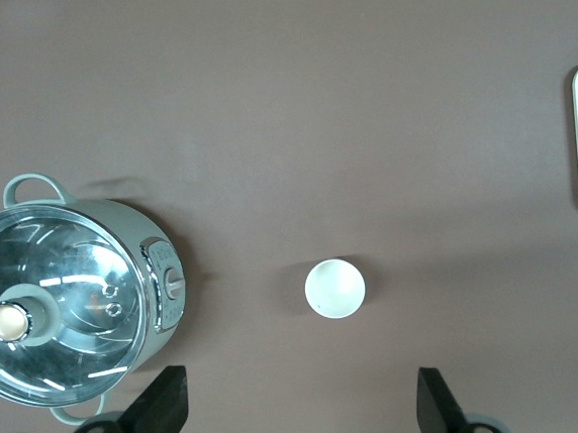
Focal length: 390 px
The sideways correction needed to align the end effector with the pot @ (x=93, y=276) is 29.1 centimetres left.
Along the tool axis, the pot sits beyond the tool tip by 33.7 centimetres.
